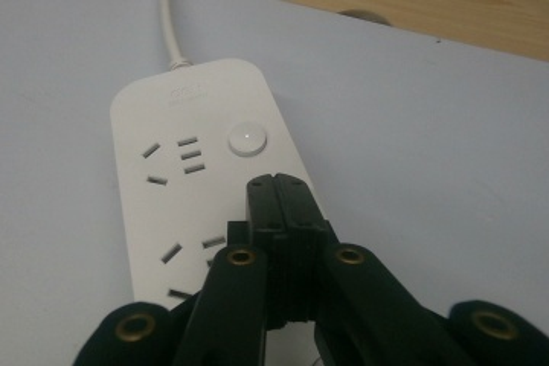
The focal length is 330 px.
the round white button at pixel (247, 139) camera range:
12 centimetres.
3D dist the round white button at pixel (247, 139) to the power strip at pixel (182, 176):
3 centimetres.
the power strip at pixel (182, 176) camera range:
12 centimetres.
